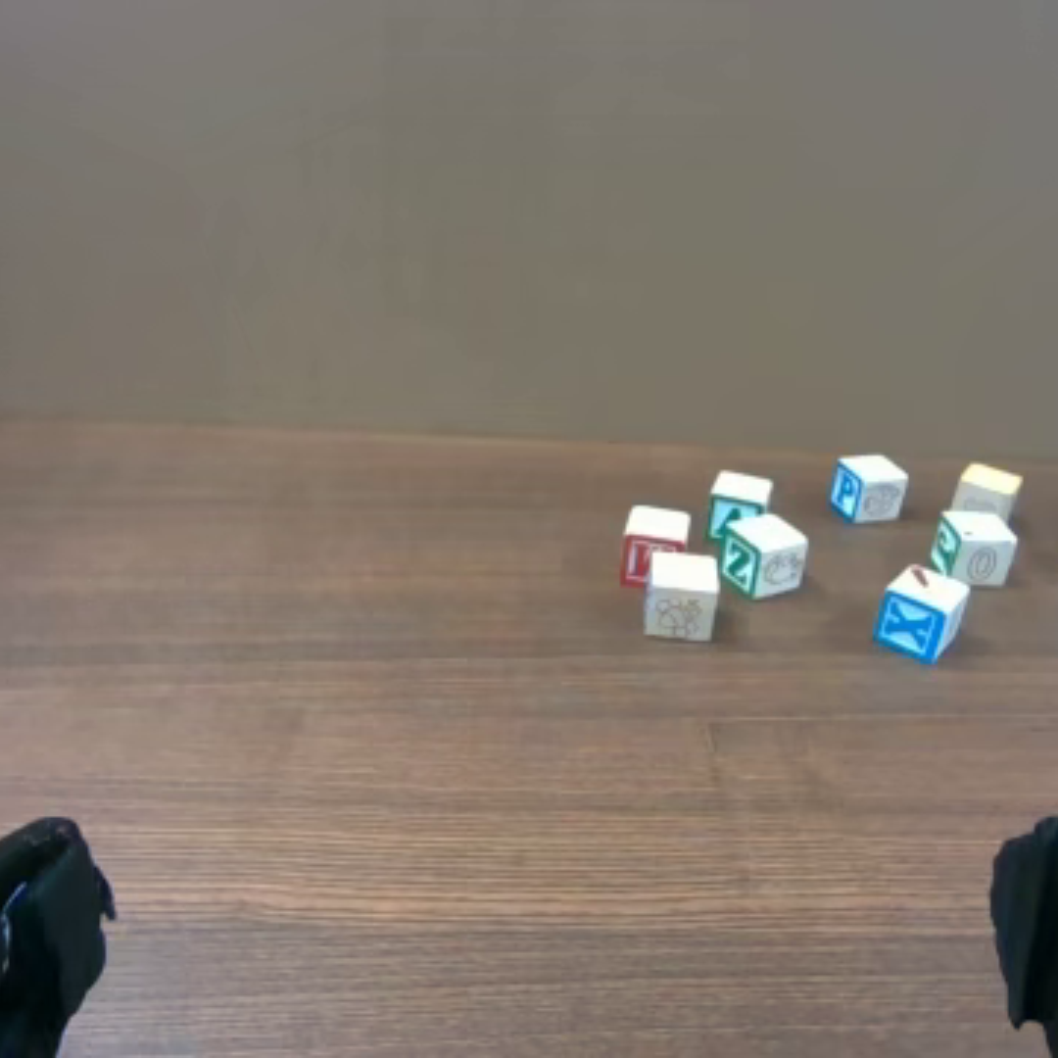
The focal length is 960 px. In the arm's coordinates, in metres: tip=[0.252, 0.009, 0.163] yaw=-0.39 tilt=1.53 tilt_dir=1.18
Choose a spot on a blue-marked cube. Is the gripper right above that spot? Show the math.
Blue-marked cube: pixel (924, 603)
Spot straight below the gripper: below the picture
Gap right in the picture ~ 0.173 m
Gap up in the picture ~ 0.294 m
Picture right, in the arm's axes = (cos(yaw), sin(yaw)) = (cos(-0.39), sin(-0.39)) = (0.925, -0.380)
Picture up, in the arm's axes = (-sin(yaw), cos(yaw)) = (0.380, 0.925)
Move = gap right * picture right + gap up * picture up = 0.173 * (0.925, -0.380) + 0.294 * (0.380, 0.925) = (0.272, 0.206) m
Goal = tip + move = (0.252, 0.009) + (0.272, 0.206) = (0.524, 0.215) m
Distance to move = sqrt(0.272**2 + 0.206**2) = 0.341 m
Lined up (within 0.02 m)? 0.341 >= 0.02, so no
